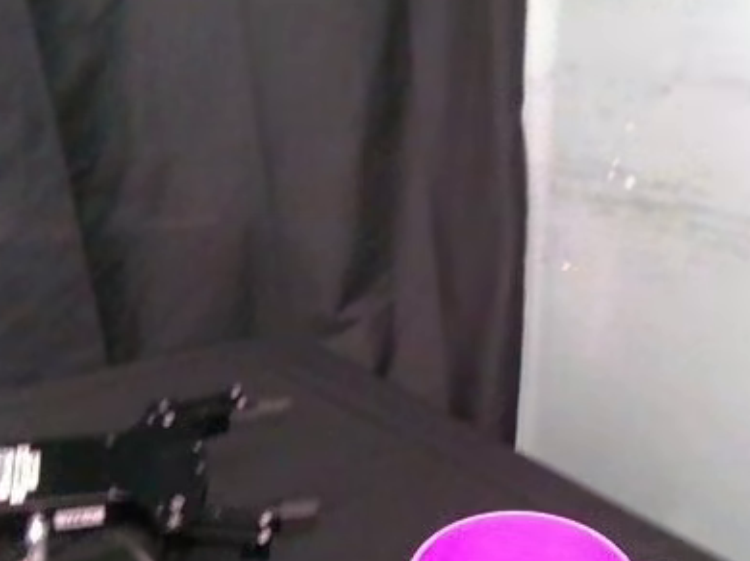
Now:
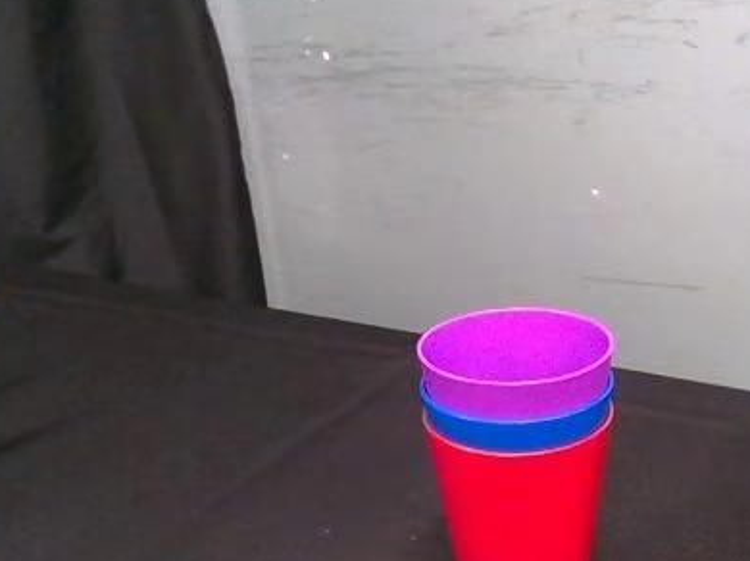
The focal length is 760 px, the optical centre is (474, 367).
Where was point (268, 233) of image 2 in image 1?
[533, 332]
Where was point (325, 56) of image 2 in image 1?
[630, 182]
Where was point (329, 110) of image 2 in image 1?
[622, 233]
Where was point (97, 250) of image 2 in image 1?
[376, 330]
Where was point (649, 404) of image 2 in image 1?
out of view
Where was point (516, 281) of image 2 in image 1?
out of view
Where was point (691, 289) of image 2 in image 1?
out of view
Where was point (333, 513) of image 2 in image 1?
out of view
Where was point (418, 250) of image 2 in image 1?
[686, 390]
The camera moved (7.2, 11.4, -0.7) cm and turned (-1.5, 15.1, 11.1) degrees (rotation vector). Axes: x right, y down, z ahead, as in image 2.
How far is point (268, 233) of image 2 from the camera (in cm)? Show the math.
Same point in image 1: (533, 332)
Lens distortion: small
Without the rotation = (533, 332) rotated by (1.5, -15.1, -11.1) degrees = (322, 320)
Shift in y = 320 - 233 = 87 px
Pixels from centre = 320 - 367 = -47 px
Depth = (focal length × move down - pixels from centre × move ahead) / shift = (760 × 11.4 - (-47) × (-0.7)) / 87 = (8664 - 32.9) / 87 = 8631.1 / 87 = 99.2 cm
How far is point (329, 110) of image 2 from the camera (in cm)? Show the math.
Same point in image 1: (622, 233)
Lens distortion: small
Without the rotation = (622, 233) rotated by (1.5, -15.1, -11.1) degrees = (391, 208)
Shift in y = 208 - 110 = 98 px
Pixels from centre = 208 - 367 = -159 px
Depth = (focal length × move down - pixels from centre × move ahead) / shift = (760 × 11.4 - (-159) × (-0.7)) / 98 = (8664 - 111.3) / 98 = 8552.7 / 98 = 87.3 cm
